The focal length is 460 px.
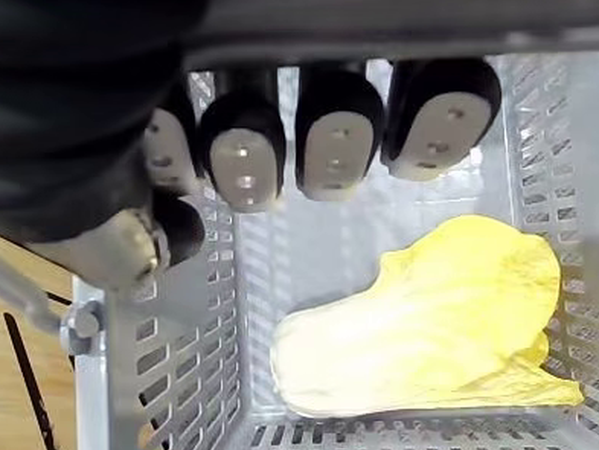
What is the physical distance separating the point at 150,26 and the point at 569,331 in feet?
0.957

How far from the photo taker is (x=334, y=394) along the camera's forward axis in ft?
0.989

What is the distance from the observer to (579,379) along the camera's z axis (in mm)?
270

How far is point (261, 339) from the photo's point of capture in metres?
0.326

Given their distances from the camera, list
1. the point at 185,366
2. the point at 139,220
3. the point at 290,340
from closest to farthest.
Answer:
the point at 139,220, the point at 185,366, the point at 290,340

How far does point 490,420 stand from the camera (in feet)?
0.958

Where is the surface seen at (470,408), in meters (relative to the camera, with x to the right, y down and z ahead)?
(0.102, 0.111, 0.292)

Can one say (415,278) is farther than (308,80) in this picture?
Yes

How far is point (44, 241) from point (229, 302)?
23.9 cm

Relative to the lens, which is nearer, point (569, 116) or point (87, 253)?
point (87, 253)

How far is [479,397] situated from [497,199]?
4.94 inches

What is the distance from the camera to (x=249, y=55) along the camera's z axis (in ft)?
0.208

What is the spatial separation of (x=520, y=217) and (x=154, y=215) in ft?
0.896

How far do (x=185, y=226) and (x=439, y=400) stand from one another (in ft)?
0.773

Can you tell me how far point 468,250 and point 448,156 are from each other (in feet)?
0.712

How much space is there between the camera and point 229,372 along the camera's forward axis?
0.294 metres

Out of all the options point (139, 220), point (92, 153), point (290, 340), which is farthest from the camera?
point (290, 340)

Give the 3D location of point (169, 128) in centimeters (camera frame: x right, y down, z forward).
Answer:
(-2.3, -1.7, 8.1)

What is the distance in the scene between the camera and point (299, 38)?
0.060m

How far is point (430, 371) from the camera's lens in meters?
0.291

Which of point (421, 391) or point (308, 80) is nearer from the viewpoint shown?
point (308, 80)

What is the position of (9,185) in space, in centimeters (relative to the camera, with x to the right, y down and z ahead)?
(-3.9, -0.5, 5.8)

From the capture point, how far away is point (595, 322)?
0.257 meters
